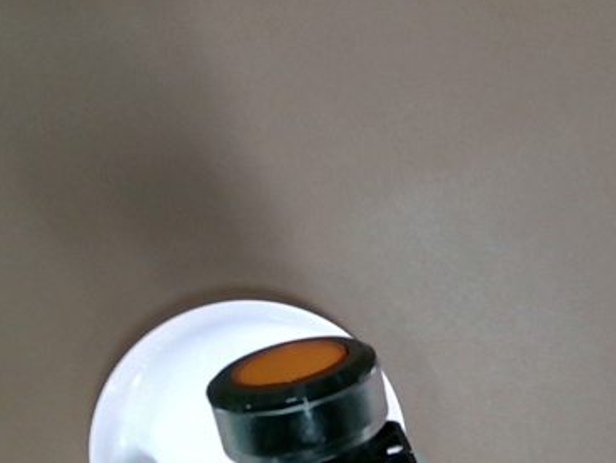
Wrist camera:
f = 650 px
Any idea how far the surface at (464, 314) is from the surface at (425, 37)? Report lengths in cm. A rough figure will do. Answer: approx 17 cm
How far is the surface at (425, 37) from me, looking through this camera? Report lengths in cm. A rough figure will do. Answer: Its depth is about 39 cm.
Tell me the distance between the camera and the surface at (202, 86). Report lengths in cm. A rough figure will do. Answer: It's 39 cm away.
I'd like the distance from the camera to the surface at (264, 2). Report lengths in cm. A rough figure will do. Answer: About 39 cm.
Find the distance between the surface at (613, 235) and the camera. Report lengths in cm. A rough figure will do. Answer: It's about 39 cm away.
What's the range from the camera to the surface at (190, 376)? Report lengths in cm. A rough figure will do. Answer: Estimated at 39 cm.
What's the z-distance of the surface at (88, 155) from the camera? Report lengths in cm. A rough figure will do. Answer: Roughly 39 cm from the viewpoint.
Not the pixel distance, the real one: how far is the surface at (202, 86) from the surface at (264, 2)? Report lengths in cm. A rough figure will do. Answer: About 6 cm.
